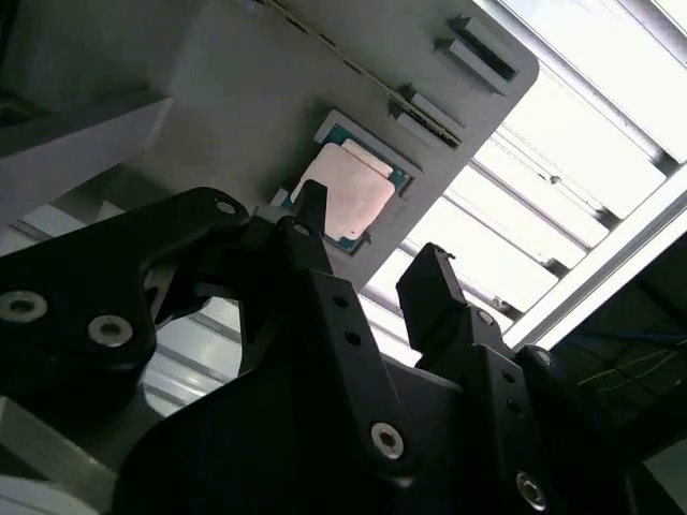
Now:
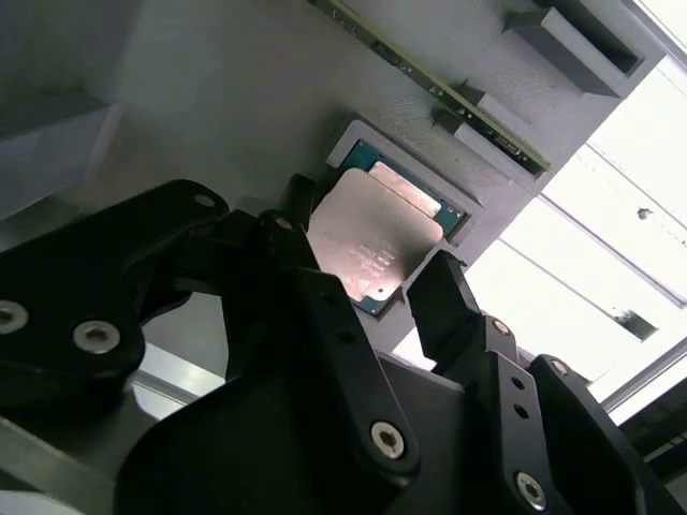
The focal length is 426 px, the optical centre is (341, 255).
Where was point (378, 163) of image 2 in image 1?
[348, 139]
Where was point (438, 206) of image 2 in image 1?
[391, 170]
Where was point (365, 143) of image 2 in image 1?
[339, 126]
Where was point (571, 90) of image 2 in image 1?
[483, 91]
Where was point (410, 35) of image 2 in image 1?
[370, 53]
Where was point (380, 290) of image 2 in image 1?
[352, 232]
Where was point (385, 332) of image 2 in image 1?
[358, 266]
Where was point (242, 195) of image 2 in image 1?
[255, 164]
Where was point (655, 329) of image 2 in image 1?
[569, 270]
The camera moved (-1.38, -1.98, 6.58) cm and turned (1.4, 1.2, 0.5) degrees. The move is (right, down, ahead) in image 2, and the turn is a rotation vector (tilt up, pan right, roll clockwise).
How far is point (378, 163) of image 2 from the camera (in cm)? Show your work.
Match in image 1: (348, 139)
Lens distortion: small
Corrected for the turn = (348, 139) rotated by (-1.4, -1.2, -0.5) degrees = (338, 150)
Shift in x = 338 - 378 = -40 px
Pixels from centre = 338 - 341 = -3 px
Depth = (focal length * move right - pixels from centre * move ahead) / shift = (426 * (-1.38) - (-3) * 6.58) / (-40) = (-587.88 - (-19.74)) / (-40) = -568.14 / (-40) = 14.2 cm
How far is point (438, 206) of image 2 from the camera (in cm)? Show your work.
Match in image 1: (391, 170)
Lens distortion: small
Corrected for the turn = (391, 170) rotated by (-1.4, -1.2, -0.5) degrees = (381, 181)
Shift in x = 381 - 438 = -57 px
Pixels from centre = 381 - 341 = 40 px
Depth = (focal length * move right - pixels from centre * move ahead) / shift = (426 * (-1.38) - 40 * 6.58) / (-57) = (-587.88 - 263.2) / (-57) = -851.08 / (-57) = 14.9 cm
